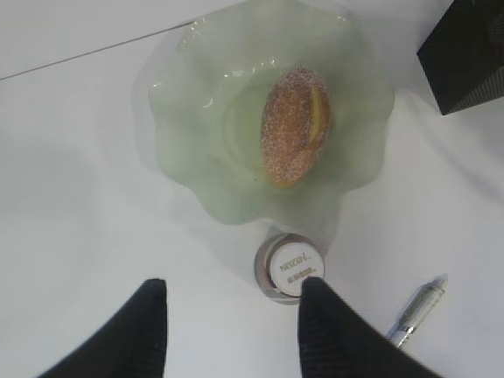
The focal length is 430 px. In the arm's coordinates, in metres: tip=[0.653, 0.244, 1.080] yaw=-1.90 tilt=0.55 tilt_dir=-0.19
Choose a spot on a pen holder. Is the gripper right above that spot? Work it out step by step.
Pen holder: pixel (462, 52)
Going straight down, the gripper lands at: (253, 283)
Error right in the picture ≈ 0.176 m
Error up in the picture ≈ 0.193 m
Picture right, in the arm's axes = (cos(yaw), sin(yaw)) = (cos(-1.90), sin(-1.90)) = (-0.323, -0.946)
Picture up, in the arm's axes = (-sin(yaw), cos(yaw)) = (0.946, -0.323)
Move = error right × picture right + error up × picture up = 0.176 × (-0.323, -0.946) + 0.193 × (0.946, -0.323) = (0.126, -0.229) m
Goal = tip + move = (0.653, 0.244) + (0.126, -0.229) = (0.779, 0.015) m
Distance to move = √(0.126² + (-0.229)²) = 0.261 m
Lined up (within 0.02 m)? 0.261 ≥ 0.02, so no
